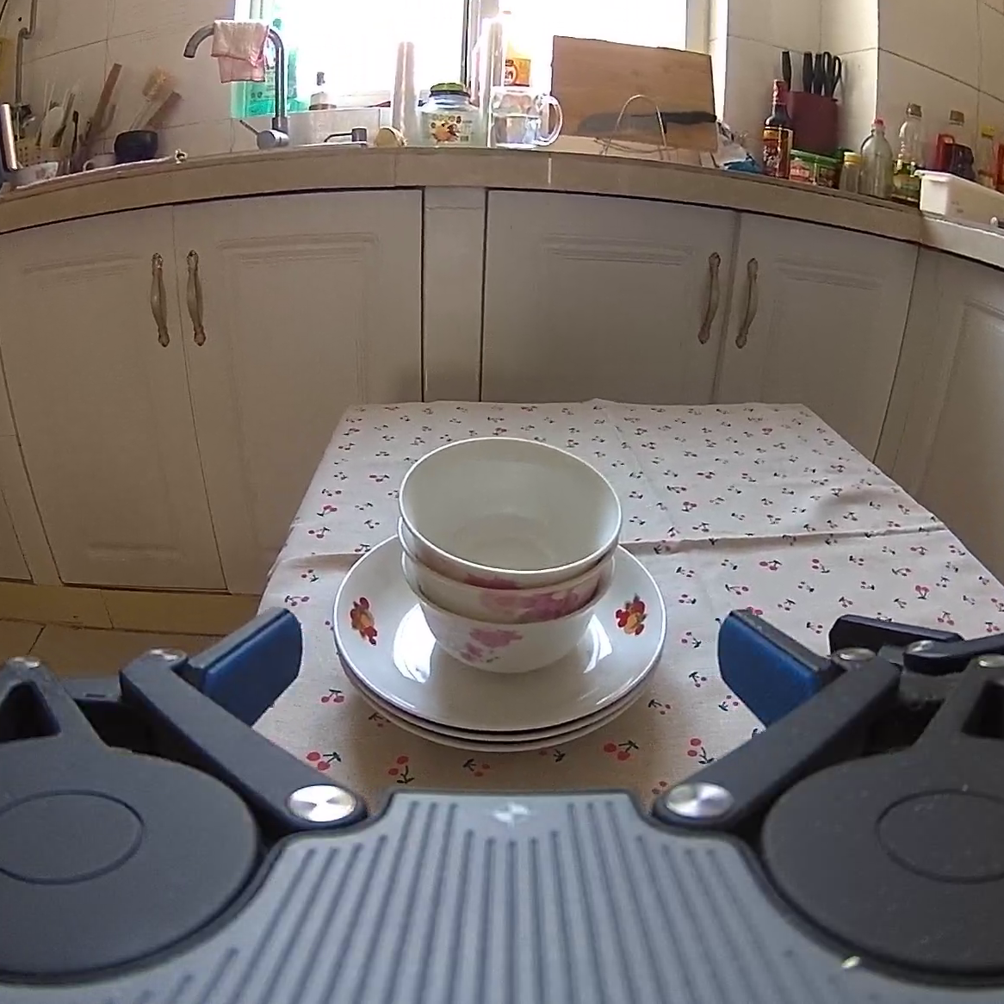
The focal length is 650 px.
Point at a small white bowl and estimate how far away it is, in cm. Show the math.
Pixel: (496, 511)
Endpoints: (400, 513), (621, 513)
Size in pixels = 621 − 400 = 221 px
Physical size ≈ 10.9 cm
Distance from the camera = focal length × physical size / size in pixels = 650 × 10.9 / 221 = 32.1 cm
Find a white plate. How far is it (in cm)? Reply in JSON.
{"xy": [386, 644], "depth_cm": 35.0}
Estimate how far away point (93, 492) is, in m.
0.966
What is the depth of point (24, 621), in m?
1.057
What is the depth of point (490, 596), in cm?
28.2
